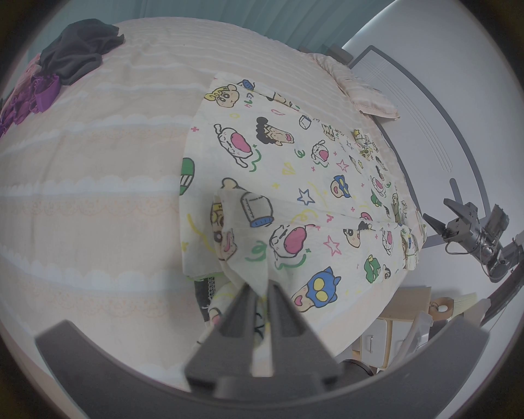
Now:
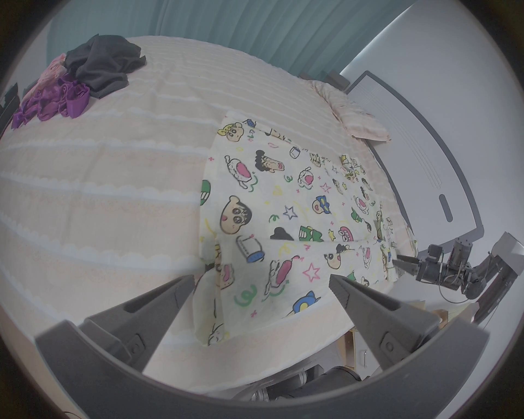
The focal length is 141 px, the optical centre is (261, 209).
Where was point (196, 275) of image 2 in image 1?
[180, 297]
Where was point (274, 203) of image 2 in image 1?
[285, 185]
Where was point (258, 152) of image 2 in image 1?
[259, 120]
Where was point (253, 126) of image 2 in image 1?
[251, 88]
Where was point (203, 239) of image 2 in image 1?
[187, 246]
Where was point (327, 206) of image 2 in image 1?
[347, 187]
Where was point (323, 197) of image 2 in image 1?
[342, 177]
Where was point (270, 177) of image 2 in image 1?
[277, 152]
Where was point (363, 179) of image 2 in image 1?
[376, 158]
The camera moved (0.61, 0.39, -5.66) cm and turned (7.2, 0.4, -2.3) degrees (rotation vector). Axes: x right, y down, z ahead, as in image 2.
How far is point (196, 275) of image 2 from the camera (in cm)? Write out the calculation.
In image 1: (180, 297)
Lens distortion: too large to triangulate
Depth ≈ 13.3 cm
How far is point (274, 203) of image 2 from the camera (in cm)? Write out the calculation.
In image 1: (285, 185)
Lens distortion: small
Corrected for the turn = (285, 185) rotated by (-7.2, -0.4, 2.3) degrees = (284, 204)
Shift in x = 284 - 274 = 10 px
Pixels from centre = 284 - 261 = 23 px
Depth = (focal length × move right - pixels from centre × move ahead) / shift = (141 × 0.61 - 23 × (-5.66)) / 10 = (86.01 - (-130.18)) / 10 = 216.19 / 10 = 21.6 cm
